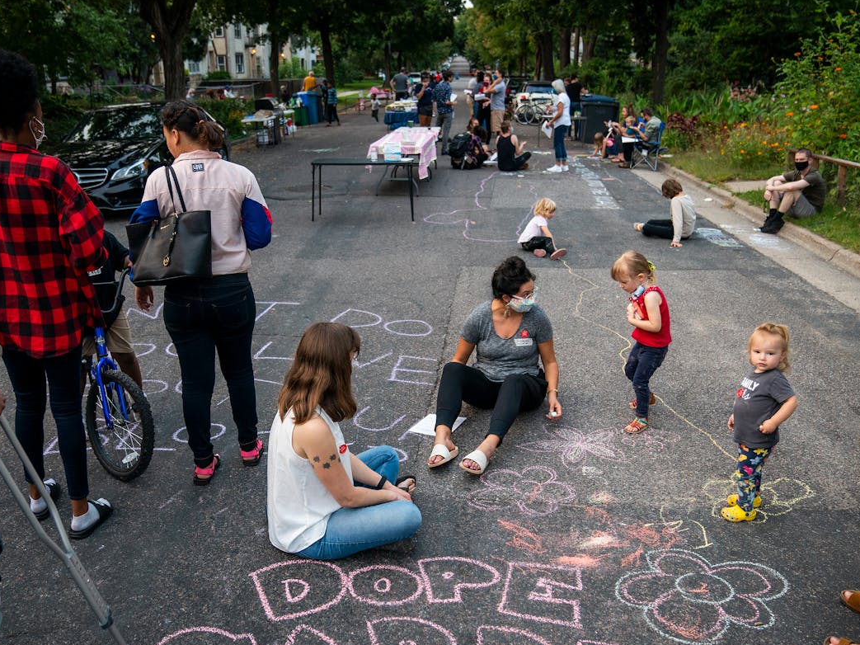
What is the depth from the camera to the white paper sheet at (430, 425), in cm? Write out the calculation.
Opposite edges: (408, 432), (466, 418)
Physical size parallel to the image plane ≈ 37.8 cm
Size in pixels = √((466 - 408)² + (432 - 418)²) = 60 px
Focal length ≈ 720 px
Depth = focal length × physical size / size in pixels = 720 × 37.8 / 60 = 453.6 cm
